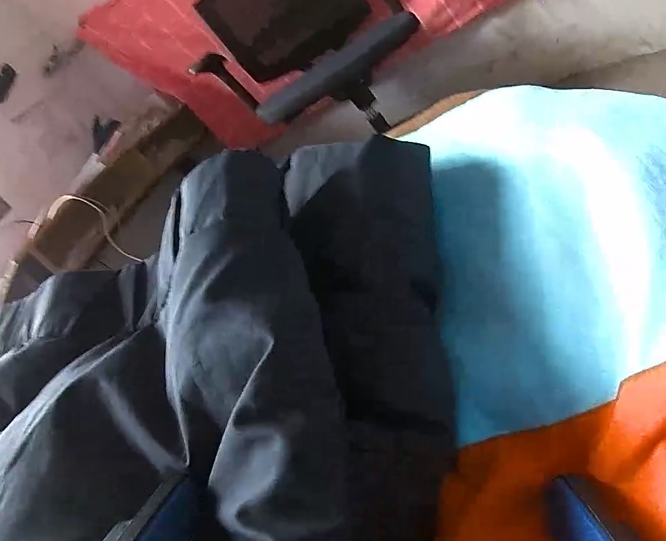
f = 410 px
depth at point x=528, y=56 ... 1.3 meters
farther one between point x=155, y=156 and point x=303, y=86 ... point x=155, y=156
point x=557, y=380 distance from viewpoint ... 0.1 meters
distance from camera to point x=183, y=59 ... 1.4 meters
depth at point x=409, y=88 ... 1.5 meters
